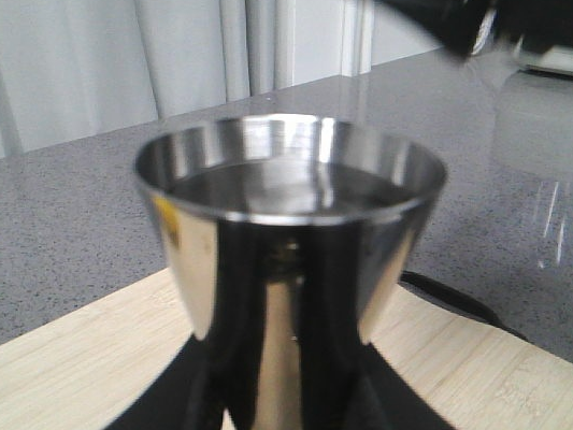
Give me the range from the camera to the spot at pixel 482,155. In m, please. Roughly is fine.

0.58

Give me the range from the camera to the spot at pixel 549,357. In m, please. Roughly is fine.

0.28

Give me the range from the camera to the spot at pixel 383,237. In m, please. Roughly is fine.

0.07

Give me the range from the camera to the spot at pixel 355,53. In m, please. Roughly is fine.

0.90

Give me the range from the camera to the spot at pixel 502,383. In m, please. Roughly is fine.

0.26

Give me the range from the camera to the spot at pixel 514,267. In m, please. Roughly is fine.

0.39

